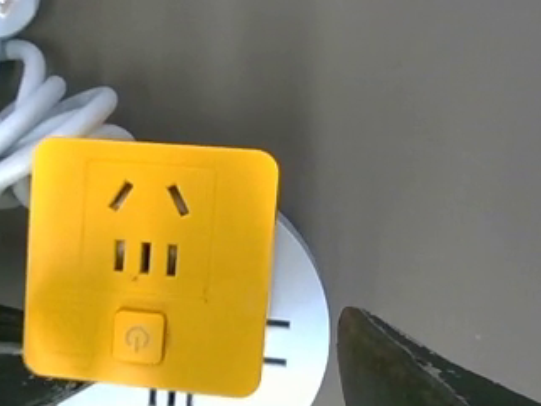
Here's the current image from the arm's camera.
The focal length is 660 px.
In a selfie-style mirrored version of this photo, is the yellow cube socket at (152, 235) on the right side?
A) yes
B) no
A)
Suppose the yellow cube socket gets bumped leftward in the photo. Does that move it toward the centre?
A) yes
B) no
B)
